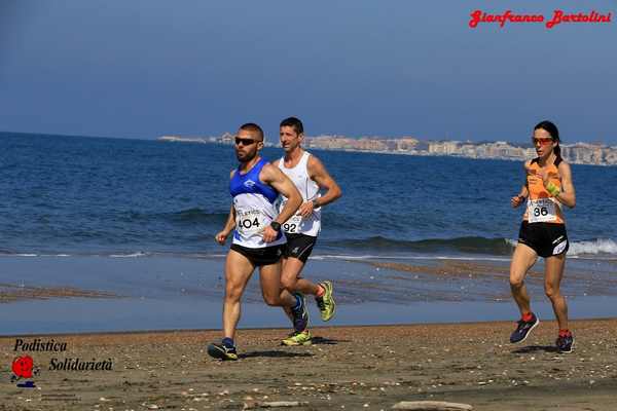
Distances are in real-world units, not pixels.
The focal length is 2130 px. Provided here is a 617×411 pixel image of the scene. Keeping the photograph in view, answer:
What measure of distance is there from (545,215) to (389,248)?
35.3m

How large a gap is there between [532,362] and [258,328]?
23.9 ft

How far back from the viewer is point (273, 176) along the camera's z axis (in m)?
16.6

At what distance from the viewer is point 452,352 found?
18.7 m

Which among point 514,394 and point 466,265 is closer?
point 514,394

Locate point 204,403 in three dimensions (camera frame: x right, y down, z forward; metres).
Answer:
(-0.63, 1.20, 12.98)

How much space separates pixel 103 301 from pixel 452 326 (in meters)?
4.94

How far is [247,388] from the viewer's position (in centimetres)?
1404

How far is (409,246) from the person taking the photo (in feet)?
180

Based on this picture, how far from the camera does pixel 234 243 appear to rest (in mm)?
16772

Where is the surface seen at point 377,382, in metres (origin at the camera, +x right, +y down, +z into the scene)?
(0.48, 1.23, 14.76)

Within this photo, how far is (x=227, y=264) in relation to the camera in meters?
16.8

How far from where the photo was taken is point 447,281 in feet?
120

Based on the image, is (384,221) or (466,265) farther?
(384,221)

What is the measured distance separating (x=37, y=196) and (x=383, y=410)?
63276 mm

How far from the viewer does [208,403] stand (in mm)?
12984

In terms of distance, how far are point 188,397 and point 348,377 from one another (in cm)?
223

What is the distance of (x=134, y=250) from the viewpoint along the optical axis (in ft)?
145

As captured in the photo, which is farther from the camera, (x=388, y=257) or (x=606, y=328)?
(x=388, y=257)

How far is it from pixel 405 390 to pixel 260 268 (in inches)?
136

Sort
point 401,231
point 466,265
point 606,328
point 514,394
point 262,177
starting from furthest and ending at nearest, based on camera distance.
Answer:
point 401,231, point 466,265, point 606,328, point 262,177, point 514,394

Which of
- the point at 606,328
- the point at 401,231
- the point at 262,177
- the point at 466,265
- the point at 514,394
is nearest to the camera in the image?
the point at 514,394

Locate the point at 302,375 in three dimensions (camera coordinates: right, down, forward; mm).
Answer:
(-41, 1238, 15522)
